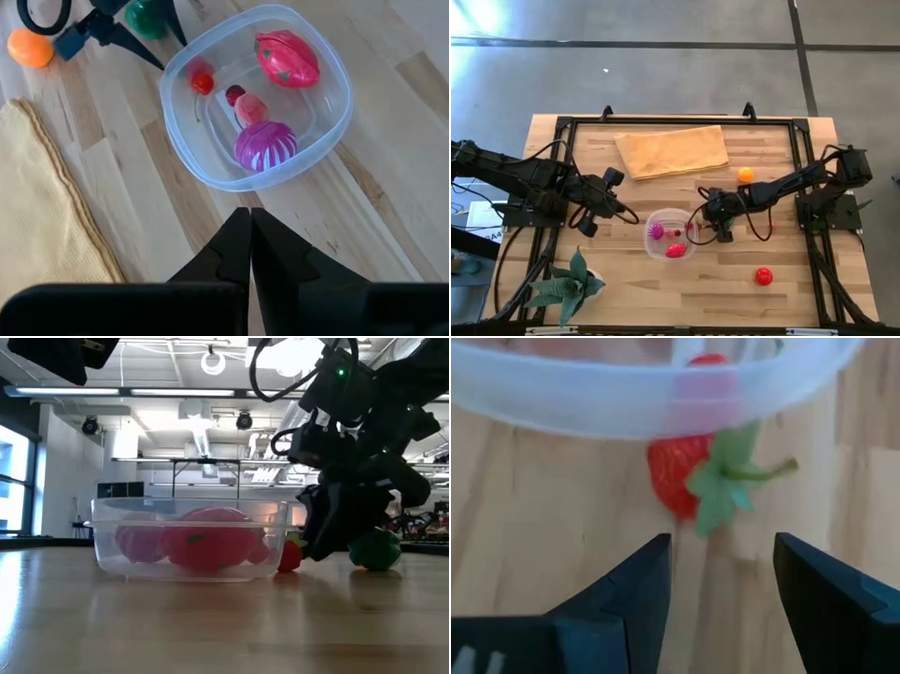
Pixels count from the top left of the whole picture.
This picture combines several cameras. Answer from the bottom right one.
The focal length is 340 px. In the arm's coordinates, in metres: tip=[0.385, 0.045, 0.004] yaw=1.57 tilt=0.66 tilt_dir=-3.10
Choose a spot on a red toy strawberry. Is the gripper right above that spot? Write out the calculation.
Red toy strawberry: at (673, 473)
Going straight down, the gripper lands at: (721, 554)
Gap right in the image ≈ -0.016 m
Gap up in the image ≈ 0.023 m
Image right, in the arm's axes = (cos(yaw), sin(yaw)) = (cos(1.57), sin(1.57)) = (0.001, 1.000)
Image up, in the arm's axes = (-sin(yaw), cos(yaw)) = (-1.000, 0.001)
Move = gap right * image right + gap up * image up = -0.016 * (0.001, 1.000) + 0.023 * (-1.000, 0.001) = (-0.023, -0.016) m
Target = tip + move = (0.385, 0.045) + (-0.023, -0.016) = (0.362, 0.029) m
Distance to move = sqrt((-0.023)^2 + (-0.016)^2) = 0.028 m
Lined up (within 0.02 m)? 0.028 >= 0.02, so no
